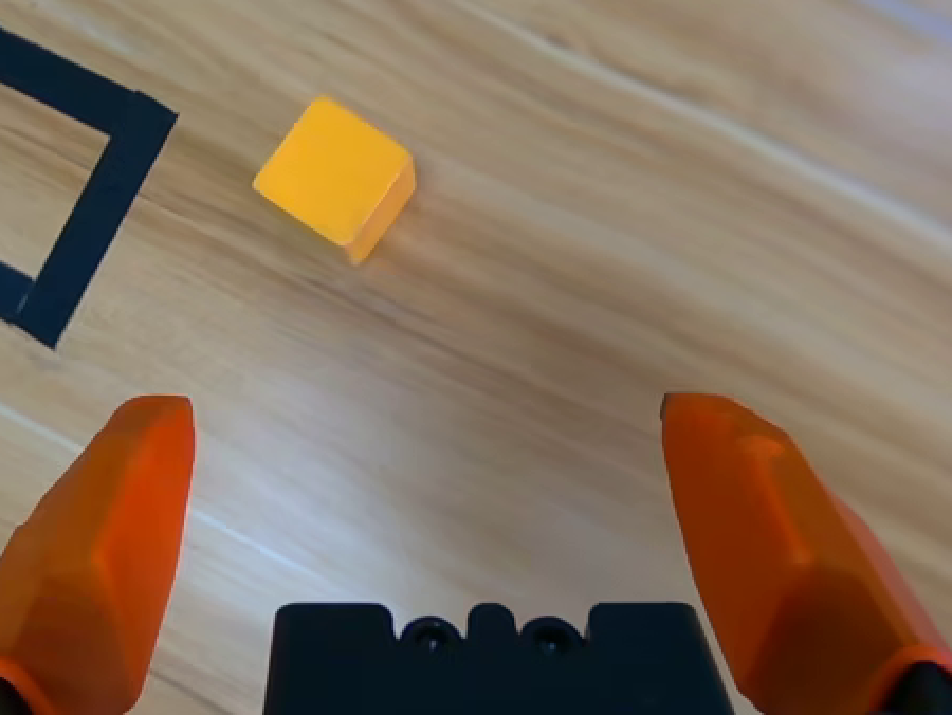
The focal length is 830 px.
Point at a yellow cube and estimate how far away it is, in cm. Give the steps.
Pixel: (337, 174)
Endpoints: (307, 222), (376, 129)
Apparent size = √((376 − 307)² + (222 − 129)²) = 116 px
Physical size ≈ 3.8 cm
Depth = focal length × physical size / apparent size = 830 × 3.8 / 116 = 27.2 cm
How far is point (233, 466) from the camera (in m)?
0.311
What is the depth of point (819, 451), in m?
0.299
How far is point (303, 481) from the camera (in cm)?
30.9
